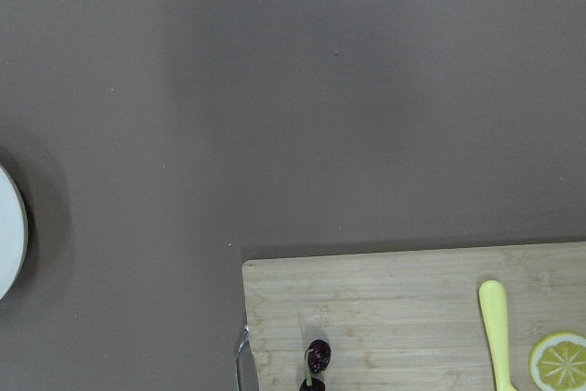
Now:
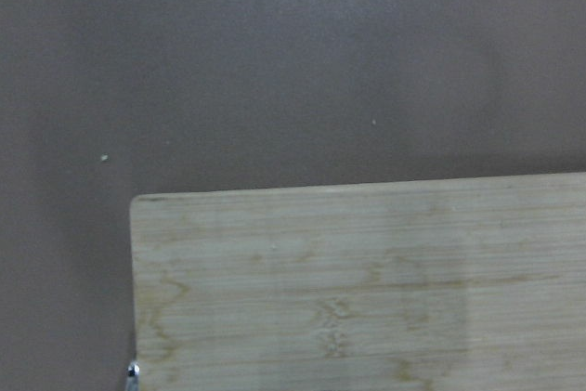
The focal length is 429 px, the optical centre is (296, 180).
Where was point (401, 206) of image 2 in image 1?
[348, 267]
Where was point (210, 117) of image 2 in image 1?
[270, 227]
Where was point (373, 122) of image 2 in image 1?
[340, 227]
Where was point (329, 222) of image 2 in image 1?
[318, 274]
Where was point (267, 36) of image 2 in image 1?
[293, 192]
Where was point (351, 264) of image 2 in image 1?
[328, 290]
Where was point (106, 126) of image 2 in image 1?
[229, 232]
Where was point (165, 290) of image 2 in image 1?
[256, 299]
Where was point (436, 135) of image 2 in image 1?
[367, 232]
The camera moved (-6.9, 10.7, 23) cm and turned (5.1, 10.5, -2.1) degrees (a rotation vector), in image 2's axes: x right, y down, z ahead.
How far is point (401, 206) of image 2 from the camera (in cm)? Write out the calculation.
In image 1: (348, 267)
Lens distortion: small
Corrected for the turn = (348, 267) rotated by (-5.1, -10.5, 2.1) degrees = (265, 308)
Shift in x = 265 - 401 = -136 px
Pixels from centre = 265 - 296 = -31 px
Depth = (focal length * move right - pixels from centre * move ahead) / shift = (429 * (-6.9) - (-31) * 23) / (-136) = (-2960.1 - (-713)) / (-136) = -2247.1 / (-136) = 16.5 cm
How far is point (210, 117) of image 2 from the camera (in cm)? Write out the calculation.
In image 1: (270, 227)
Lens distortion: small
Corrected for the turn = (270, 227) rotated by (-5.1, -10.5, 2.1) degrees = (186, 266)
Shift in y = 266 - 117 = 149 px
Pixels from centre = 266 - 180 = 86 px
Depth = (focal length * move down - pixels from centre * move ahead) / shift = (429 * 10.7 - 86 * 23) / 149 = (4590.3 - 1978) / 149 = 2612.3 / 149 = 17.5 cm
